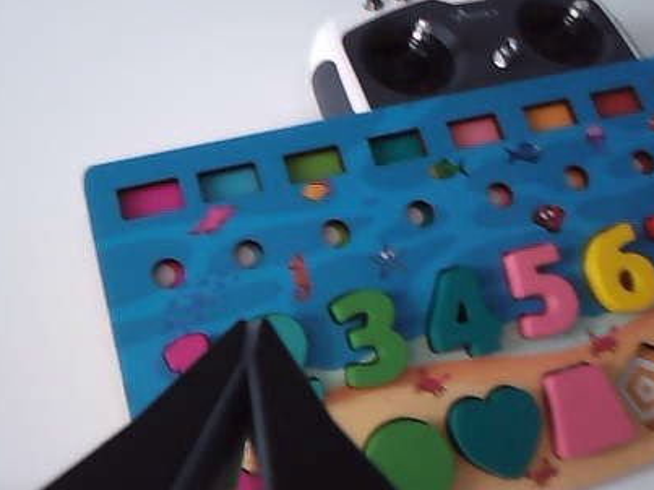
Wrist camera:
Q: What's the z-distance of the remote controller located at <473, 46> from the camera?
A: 381 mm.
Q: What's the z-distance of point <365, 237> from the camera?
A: 307 mm.
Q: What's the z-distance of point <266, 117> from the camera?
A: 424 mm.
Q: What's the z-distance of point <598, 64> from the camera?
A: 386 mm.
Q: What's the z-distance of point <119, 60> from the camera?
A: 440 mm.
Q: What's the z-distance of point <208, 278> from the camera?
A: 291 mm.
